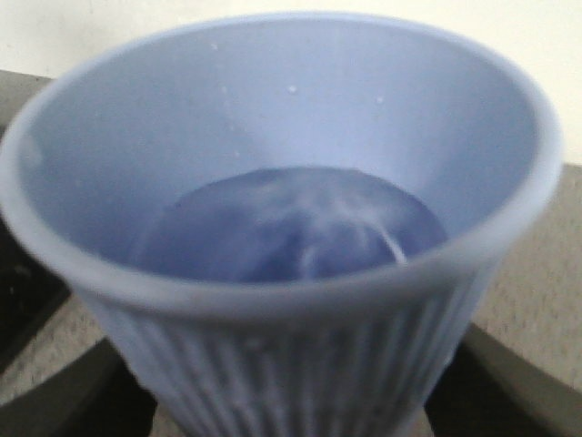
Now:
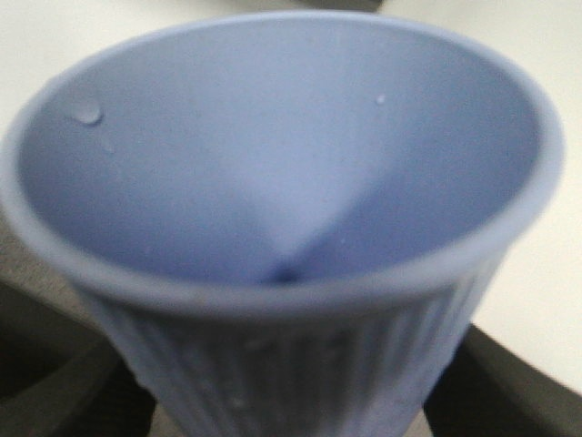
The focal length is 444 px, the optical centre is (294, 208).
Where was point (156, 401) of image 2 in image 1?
on the gripper
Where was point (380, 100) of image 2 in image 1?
moved
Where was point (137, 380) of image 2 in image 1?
on the gripper
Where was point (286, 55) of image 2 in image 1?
moved
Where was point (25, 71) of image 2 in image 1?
out of view
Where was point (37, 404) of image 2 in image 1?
on the gripper
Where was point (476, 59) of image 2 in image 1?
moved
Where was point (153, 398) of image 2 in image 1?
on the gripper
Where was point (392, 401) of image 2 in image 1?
moved
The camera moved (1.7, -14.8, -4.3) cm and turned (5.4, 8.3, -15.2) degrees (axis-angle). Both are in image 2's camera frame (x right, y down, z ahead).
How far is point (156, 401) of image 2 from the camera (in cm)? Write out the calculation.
In image 1: it moves with the camera, so can't triangulate
Depth by eye ~ 7.7 cm
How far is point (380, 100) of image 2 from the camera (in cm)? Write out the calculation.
In image 1: it moved, so can't triangulate
Depth by eye ~ 10.2 cm
